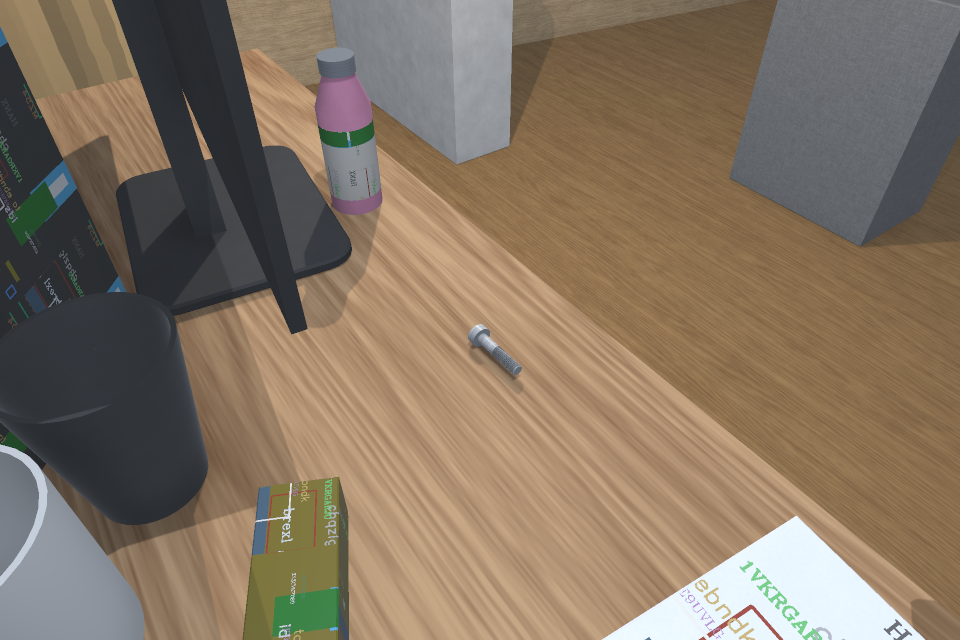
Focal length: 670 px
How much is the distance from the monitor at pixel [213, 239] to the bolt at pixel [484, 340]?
26.1 cm
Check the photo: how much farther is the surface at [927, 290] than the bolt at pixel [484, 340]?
136.1 cm
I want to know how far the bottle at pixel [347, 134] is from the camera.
55.8 cm
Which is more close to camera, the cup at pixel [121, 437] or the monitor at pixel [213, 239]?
the cup
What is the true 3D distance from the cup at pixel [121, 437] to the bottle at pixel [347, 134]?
32.2 cm
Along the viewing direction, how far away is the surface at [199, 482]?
39.4 cm
